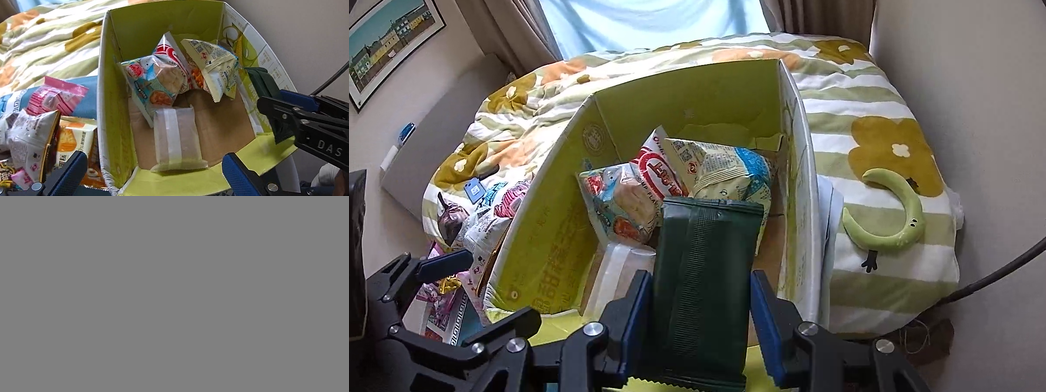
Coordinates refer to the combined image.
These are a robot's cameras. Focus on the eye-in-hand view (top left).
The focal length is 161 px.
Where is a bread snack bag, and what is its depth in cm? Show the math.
Pixel: (155, 84)
Opposite edges: (132, 98), (187, 62)
Size in pixels = sqrt((187 - 132)^2 + (98 - 62)^2) = 66 px
True size: about 10.2 cm
Distance = focal length * true size / size in pixels = 161 * 10.2 / 66 = 24.9 cm
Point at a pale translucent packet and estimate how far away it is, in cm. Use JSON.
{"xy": [177, 140], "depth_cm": 20.7}
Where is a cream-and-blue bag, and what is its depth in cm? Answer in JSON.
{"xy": [212, 65], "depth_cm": 22.4}
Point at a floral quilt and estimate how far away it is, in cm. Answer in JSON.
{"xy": [33, 40], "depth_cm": 63.6}
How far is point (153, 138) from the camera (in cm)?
24.5
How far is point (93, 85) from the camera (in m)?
0.313
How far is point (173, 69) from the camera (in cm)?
22.7
